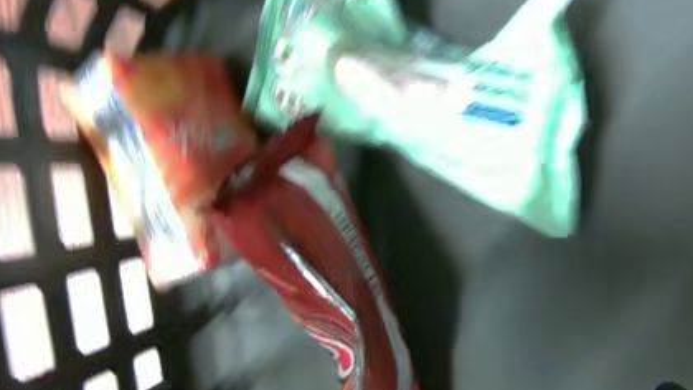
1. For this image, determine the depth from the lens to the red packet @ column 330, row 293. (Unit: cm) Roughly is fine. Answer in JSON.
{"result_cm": 17}
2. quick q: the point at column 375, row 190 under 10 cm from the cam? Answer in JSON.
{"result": false}
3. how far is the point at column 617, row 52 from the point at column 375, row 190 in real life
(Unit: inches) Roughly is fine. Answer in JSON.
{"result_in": 4}
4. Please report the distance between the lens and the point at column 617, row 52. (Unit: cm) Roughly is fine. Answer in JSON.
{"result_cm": 19}
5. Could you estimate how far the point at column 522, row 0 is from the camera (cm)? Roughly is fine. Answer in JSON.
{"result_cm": 20}
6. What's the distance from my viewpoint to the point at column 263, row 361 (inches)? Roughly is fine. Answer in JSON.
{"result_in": 9}
